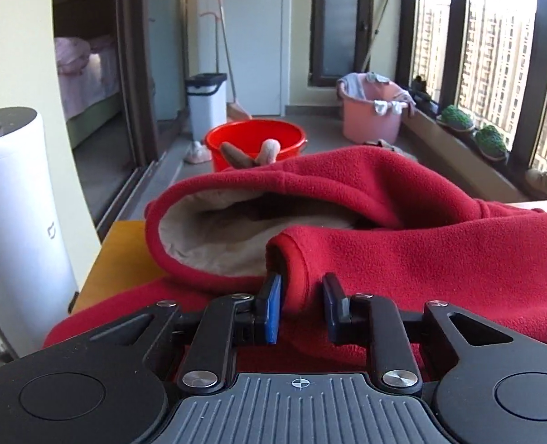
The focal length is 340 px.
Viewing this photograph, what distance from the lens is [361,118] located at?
177.8 centimetres

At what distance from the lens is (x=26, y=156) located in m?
0.210

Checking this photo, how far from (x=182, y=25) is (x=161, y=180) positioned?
116.4cm

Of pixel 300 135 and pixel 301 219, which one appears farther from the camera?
pixel 300 135

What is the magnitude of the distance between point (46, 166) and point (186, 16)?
2.140 meters

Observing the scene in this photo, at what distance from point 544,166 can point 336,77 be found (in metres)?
1.617

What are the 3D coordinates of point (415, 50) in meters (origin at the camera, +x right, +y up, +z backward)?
(0.971, 1.179, -1.958)

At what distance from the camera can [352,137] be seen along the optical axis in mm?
1900

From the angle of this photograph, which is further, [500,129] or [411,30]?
[411,30]

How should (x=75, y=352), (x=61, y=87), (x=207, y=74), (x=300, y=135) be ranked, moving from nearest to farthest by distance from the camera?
(x=75, y=352)
(x=300, y=135)
(x=61, y=87)
(x=207, y=74)

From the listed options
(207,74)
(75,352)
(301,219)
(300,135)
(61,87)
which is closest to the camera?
(75,352)

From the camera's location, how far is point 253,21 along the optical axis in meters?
1.951

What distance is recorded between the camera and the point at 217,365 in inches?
2.69

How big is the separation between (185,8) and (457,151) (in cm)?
187.0

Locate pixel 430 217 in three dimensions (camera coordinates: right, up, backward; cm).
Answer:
(11.0, 0.2, -21.9)

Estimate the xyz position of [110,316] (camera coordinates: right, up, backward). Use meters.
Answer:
(-0.111, -0.065, -0.205)

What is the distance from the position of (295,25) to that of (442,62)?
1.009 meters

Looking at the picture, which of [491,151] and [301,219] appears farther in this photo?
[491,151]

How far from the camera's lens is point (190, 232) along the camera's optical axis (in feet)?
0.784

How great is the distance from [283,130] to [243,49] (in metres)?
1.213

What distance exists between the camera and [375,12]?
6.288ft

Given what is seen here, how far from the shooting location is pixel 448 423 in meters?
0.048

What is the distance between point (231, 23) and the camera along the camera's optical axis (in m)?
1.949
